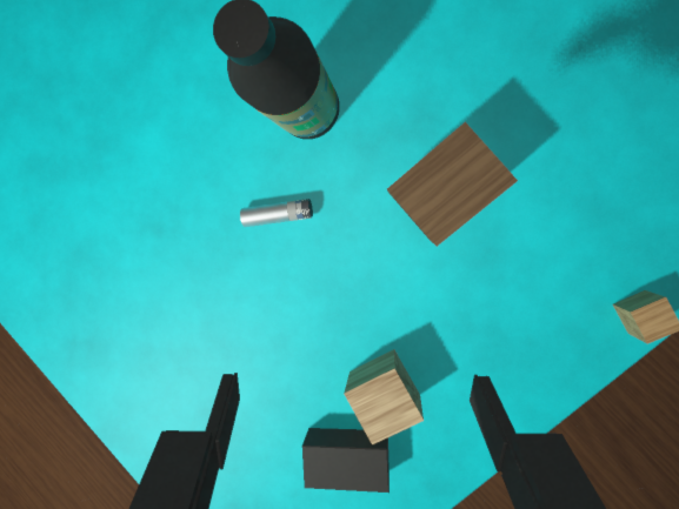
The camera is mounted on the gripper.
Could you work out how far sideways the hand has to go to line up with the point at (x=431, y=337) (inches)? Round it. Right by 3 inches.
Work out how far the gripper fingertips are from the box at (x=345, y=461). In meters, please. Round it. About 0.27 meters.
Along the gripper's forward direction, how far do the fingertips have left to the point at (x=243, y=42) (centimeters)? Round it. About 13 centimeters.
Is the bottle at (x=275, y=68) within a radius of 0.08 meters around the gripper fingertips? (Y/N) N.
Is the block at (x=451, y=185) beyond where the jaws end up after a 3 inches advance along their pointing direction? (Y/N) Y.
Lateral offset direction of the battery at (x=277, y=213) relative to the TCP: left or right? Left.
